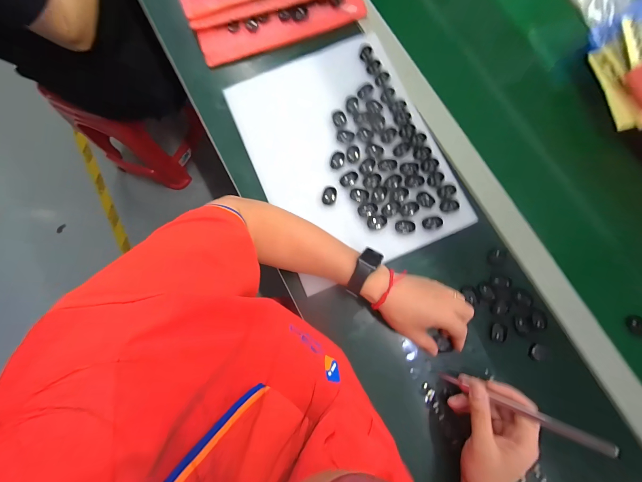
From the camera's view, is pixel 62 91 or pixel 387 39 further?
pixel 62 91

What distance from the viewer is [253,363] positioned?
7.39 inches

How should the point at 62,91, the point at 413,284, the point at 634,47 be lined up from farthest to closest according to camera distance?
the point at 62,91 → the point at 634,47 → the point at 413,284

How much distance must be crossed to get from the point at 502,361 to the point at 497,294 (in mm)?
86

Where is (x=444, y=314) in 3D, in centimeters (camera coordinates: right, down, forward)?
(14.1, 8.4, 32.2)

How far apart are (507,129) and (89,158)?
1598 millimetres

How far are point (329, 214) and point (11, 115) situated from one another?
1.914m

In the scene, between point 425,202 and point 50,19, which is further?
point 50,19

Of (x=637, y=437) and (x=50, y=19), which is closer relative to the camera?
(x=637, y=437)

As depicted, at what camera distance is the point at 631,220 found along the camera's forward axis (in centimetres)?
54.3

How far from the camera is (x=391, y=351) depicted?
0.380m

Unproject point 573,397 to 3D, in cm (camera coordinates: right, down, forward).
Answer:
(33.4, 20.8, 37.2)

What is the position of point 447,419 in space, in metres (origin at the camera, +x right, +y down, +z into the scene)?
(0.160, 0.226, 0.356)

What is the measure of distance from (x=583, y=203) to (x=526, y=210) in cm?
15.5

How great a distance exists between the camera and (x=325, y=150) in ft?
1.346

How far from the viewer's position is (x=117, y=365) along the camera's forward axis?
140 millimetres

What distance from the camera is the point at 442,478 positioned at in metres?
0.336

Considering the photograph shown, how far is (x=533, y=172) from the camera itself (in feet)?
2.475

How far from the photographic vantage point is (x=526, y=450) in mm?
291

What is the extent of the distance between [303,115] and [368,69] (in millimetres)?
126

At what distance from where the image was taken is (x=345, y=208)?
1.304 feet

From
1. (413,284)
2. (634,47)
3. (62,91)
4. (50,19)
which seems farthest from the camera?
(62,91)

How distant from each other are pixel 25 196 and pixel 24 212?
0.087 m
